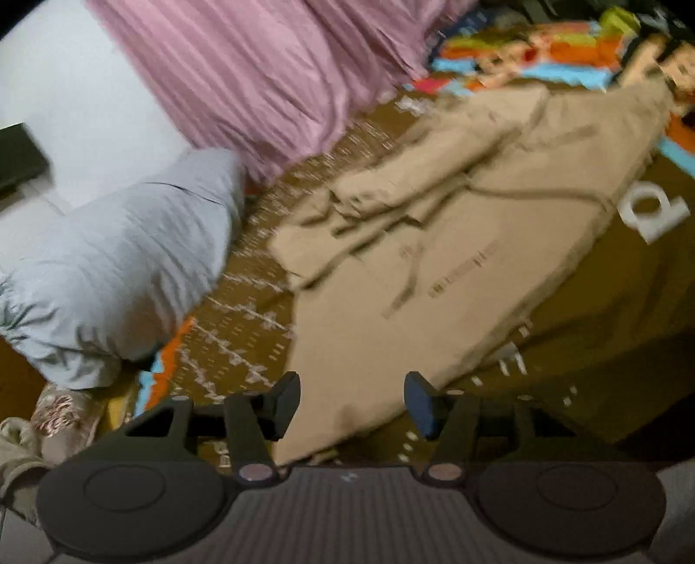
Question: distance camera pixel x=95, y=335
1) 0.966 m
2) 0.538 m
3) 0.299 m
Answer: 2) 0.538 m

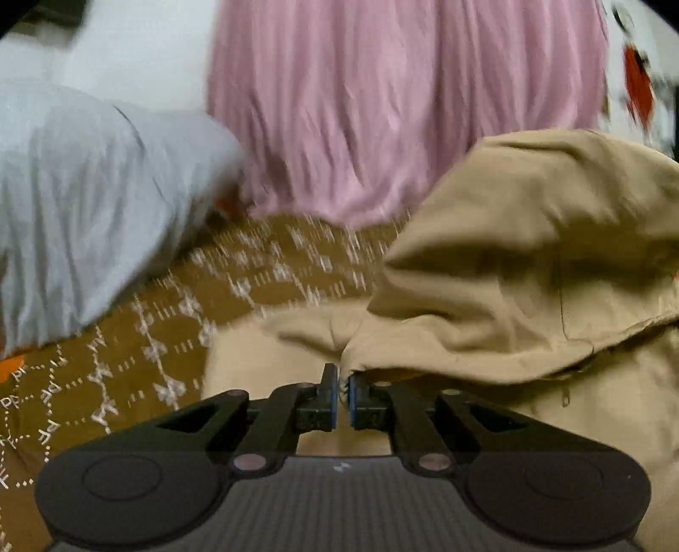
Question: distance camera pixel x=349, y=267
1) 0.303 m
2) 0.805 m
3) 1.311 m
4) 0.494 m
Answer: 4) 0.494 m

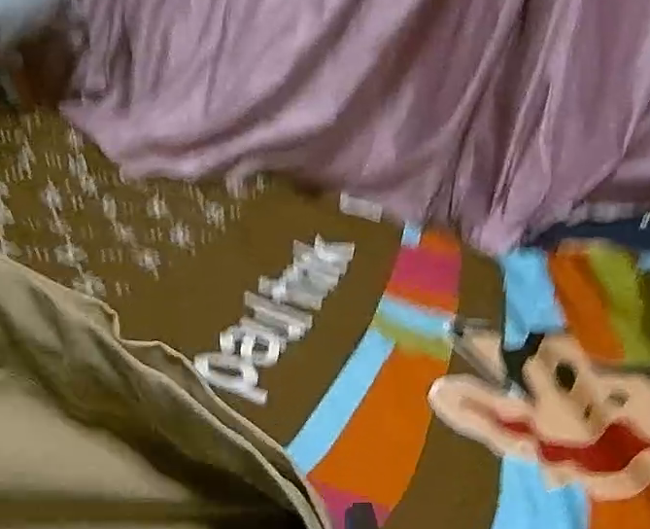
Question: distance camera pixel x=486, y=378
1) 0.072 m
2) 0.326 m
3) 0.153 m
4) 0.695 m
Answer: 4) 0.695 m

